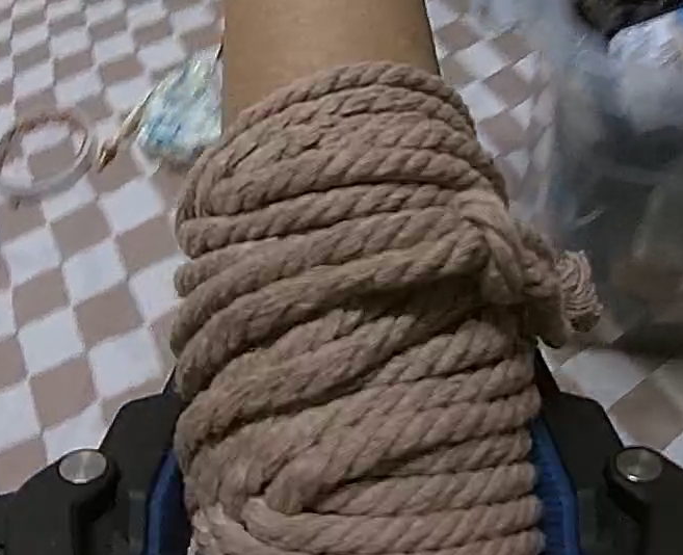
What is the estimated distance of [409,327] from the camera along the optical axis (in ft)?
0.285

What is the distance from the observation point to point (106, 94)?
18.52 inches

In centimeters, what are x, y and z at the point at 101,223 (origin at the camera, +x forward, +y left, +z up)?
(39.6, 15.7, 3.2)

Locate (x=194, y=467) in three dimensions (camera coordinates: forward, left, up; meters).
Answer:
(0.088, 0.021, -0.028)

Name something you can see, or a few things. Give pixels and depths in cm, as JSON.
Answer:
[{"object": "crumpled wrapper", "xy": [180, 112], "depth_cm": 42.5}]

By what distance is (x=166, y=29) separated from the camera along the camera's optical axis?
52.3 cm

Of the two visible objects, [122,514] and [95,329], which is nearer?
[122,514]

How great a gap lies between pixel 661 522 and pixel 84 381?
12.45 inches

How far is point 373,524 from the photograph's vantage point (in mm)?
80

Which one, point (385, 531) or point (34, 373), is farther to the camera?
point (34, 373)

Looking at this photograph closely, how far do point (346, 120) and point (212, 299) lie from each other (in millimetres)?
33

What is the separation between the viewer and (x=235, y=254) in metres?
0.092

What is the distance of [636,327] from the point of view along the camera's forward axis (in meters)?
0.317

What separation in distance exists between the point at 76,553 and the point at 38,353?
0.307 metres

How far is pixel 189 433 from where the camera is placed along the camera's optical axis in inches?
3.48

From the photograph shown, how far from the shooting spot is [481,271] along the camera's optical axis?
0.089 m

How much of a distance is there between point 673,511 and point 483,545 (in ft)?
0.084

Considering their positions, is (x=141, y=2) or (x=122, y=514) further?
(x=141, y=2)
